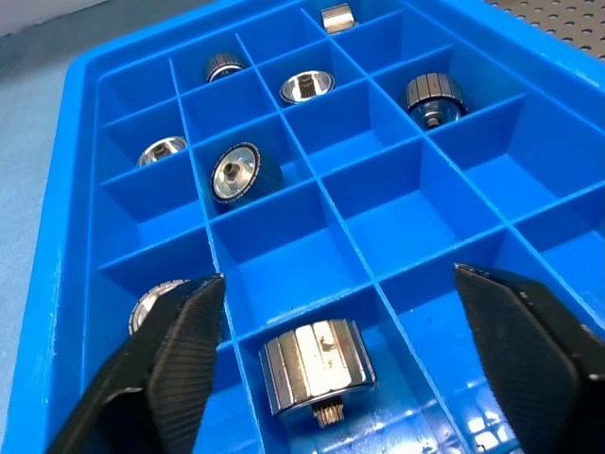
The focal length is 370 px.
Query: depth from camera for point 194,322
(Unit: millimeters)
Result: I'd say 79 mm.
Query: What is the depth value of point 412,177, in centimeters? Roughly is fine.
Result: That's 20 cm.
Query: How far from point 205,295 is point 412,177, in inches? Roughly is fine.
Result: Looks like 6 in.
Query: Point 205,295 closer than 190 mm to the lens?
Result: Yes.
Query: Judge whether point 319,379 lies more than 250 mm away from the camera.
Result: No.
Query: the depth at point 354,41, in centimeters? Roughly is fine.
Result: 24 cm or so.
